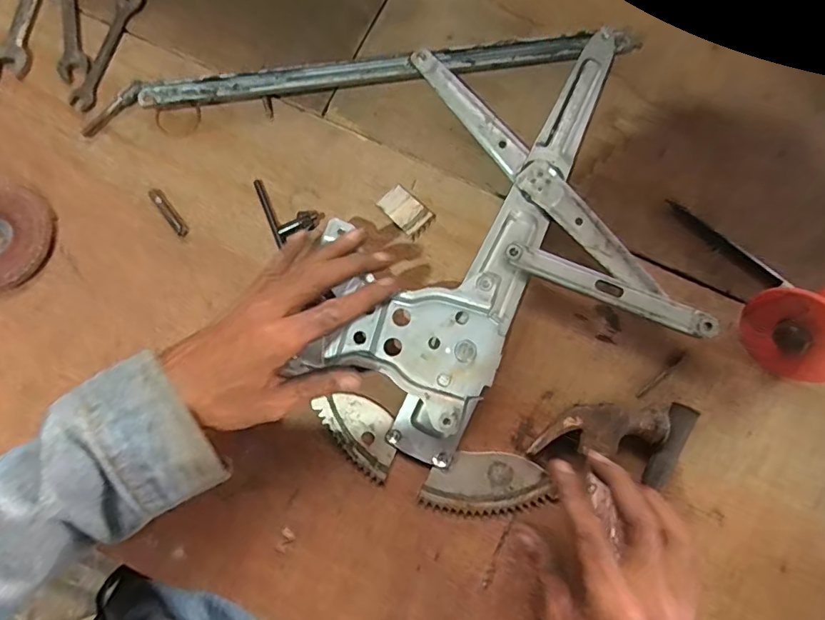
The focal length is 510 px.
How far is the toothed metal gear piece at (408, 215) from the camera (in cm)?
43.2
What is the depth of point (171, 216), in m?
0.423
